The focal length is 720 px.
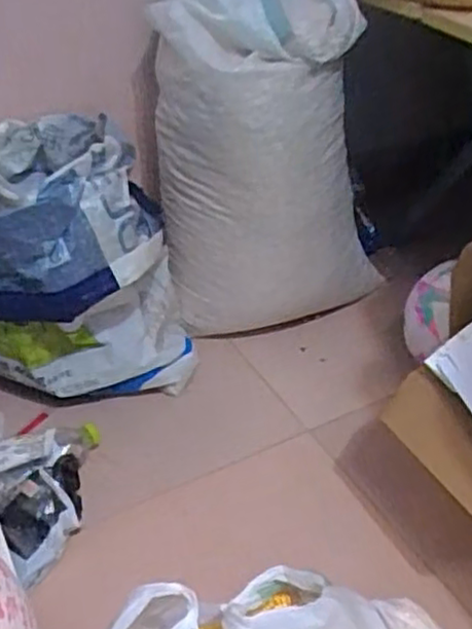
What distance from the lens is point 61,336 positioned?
103.3 cm

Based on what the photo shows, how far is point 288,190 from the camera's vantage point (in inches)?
40.38

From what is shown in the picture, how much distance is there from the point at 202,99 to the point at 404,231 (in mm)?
562

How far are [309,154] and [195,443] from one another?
1.454ft

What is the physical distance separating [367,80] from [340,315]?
0.388m

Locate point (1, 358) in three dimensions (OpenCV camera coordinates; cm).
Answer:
(-34.3, 6.4, 104.6)

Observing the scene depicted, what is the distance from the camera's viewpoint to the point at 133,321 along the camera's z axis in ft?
3.557

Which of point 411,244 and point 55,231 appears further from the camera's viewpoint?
point 411,244

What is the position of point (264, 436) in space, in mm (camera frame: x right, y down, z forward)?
(42, 180, 1053)

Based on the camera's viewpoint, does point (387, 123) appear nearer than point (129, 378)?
No

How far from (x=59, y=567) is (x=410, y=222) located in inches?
34.64

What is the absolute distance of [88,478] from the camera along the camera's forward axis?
0.995 m

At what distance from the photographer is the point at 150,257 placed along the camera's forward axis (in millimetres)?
951

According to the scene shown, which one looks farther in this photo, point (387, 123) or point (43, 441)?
point (387, 123)

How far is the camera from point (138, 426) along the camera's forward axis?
1084 mm

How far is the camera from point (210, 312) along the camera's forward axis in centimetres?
118.3

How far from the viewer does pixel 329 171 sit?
105.1 cm

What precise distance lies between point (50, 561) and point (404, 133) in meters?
0.898

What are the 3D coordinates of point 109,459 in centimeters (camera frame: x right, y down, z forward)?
(-18.3, 21.1, 103.1)

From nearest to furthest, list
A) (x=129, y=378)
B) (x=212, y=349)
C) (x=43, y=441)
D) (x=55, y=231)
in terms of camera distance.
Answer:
(x=55, y=231)
(x=43, y=441)
(x=129, y=378)
(x=212, y=349)

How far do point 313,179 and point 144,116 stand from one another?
403 mm

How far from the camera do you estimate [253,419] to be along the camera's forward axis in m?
1.083

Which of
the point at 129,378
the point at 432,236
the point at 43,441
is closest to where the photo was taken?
the point at 43,441
